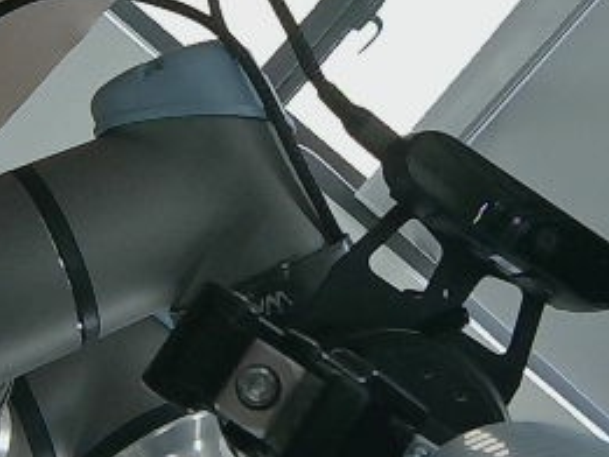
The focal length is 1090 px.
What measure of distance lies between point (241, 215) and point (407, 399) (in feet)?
0.513

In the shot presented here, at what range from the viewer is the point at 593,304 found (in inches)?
13.54

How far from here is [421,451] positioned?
0.907ft

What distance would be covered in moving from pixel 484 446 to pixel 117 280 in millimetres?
225

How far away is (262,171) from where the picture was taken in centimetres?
43.8

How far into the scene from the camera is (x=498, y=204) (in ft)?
1.133

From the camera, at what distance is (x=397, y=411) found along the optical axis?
0.934 feet

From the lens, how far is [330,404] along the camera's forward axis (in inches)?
10.53

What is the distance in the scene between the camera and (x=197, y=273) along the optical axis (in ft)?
1.418

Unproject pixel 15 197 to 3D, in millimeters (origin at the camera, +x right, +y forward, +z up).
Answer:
(-107, 404, 12)

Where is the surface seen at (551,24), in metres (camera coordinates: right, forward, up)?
(0.611, 2.647, 0.504)

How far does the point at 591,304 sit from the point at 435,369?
0.057 m

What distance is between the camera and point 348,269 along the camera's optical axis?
14.37 inches

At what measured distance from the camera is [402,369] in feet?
1.066

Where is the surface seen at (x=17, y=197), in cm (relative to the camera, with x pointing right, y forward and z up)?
(-10.7, 40.4, 1.2)
